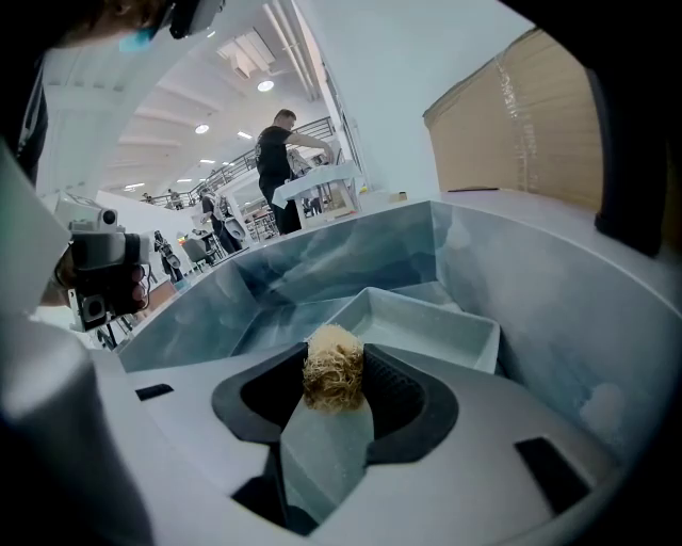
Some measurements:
Q: Quick check: how far is the scrubber at [333, 368] from the surface at [437, 260]? (in millimetres)
A: 225 mm
Q: Can you tell how far the scrubber at [333, 368] is from the camera? (in millimetres)
A: 85 mm
Q: Is the pan at [426, 321] at less than 300 mm from the camera? Reply YES or NO.
A: YES
Q: Please report the distance between the lens and the surface at [394, 211]. (in millimetres)
A: 209 mm
Q: Is the surface at [218, 231] at a shallower depth than the surface at [377, 244]? Reply YES or NO.
A: NO
